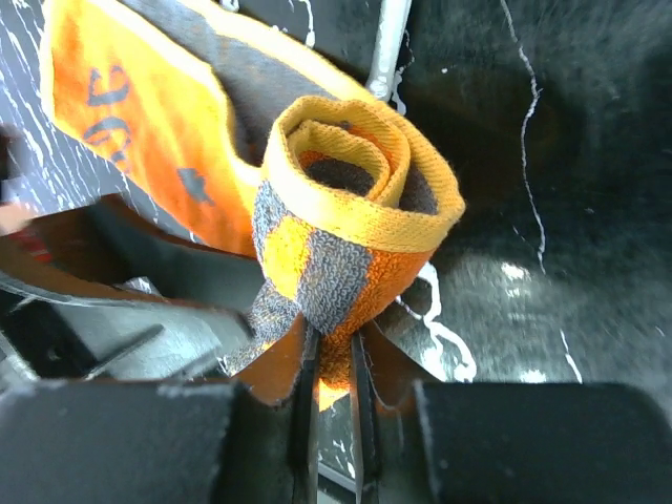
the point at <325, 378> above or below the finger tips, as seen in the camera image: below
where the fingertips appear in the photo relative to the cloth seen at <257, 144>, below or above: below
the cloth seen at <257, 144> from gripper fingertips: 9 centimeters
